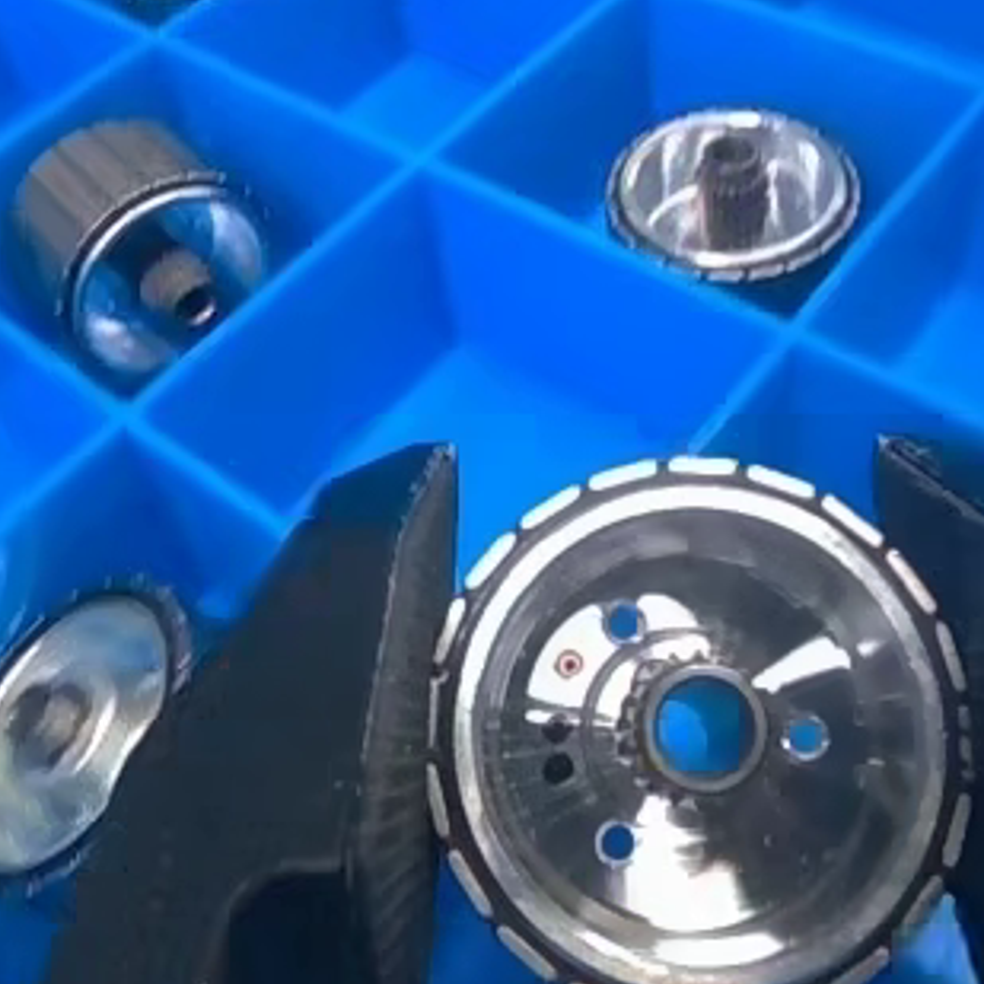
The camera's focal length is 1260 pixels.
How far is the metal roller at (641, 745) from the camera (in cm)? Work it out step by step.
Real size: about 3.7 cm
Opposite edges: (434, 745), (966, 745)
Size in the image = 966 - 434 = 532 px
Distance = focal length * real size / size in the image = 1260 * 3.7 / 532 = 8.8 cm
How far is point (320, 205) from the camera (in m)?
0.186
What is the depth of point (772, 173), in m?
0.174
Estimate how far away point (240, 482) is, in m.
0.164
